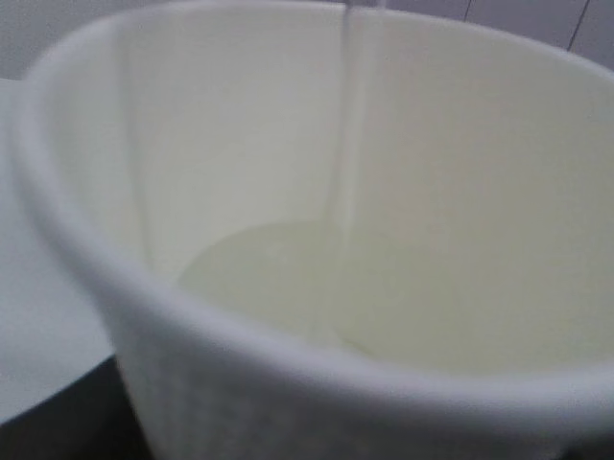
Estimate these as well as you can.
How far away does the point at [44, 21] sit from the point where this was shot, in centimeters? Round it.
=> 55cm
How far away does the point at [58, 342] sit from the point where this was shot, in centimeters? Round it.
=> 23cm
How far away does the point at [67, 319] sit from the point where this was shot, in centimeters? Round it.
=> 24cm
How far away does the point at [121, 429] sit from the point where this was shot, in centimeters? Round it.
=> 9cm
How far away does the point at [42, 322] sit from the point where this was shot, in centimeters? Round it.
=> 24cm
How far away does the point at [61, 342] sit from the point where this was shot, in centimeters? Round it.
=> 23cm
